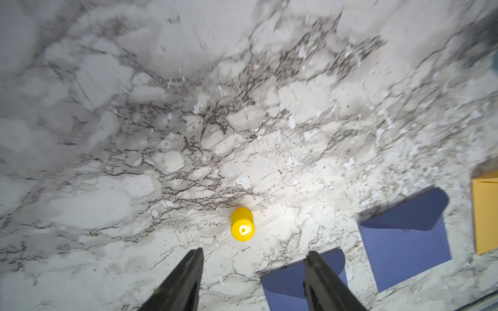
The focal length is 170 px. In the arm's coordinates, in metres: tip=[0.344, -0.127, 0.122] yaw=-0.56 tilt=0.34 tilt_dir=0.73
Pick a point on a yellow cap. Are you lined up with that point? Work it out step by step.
Yellow cap: pixel (242, 221)
Going straight down, the gripper lands at: (242, 191)
Offset right in the image ≈ -0.001 m
Offset up in the image ≈ -0.022 m
Image right, in the arm's axes = (cos(yaw), sin(yaw)) = (cos(-0.56), sin(-0.56)) = (0.847, -0.531)
Image up, in the arm's axes = (-sin(yaw), cos(yaw)) = (0.531, 0.847)
Move = offset right × image right + offset up × image up = -0.001 × (0.847, -0.531) + (-0.022) × (0.531, 0.847) = (-0.013, -0.018) m
Target = tip + move = (0.344, -0.127) + (-0.013, -0.018) = (0.331, -0.145) m
Length of the move = √((-0.013)² + (-0.018)²) = 0.022 m
Lined up (within 0.02 m)? 0.022 ≥ 0.02, so no
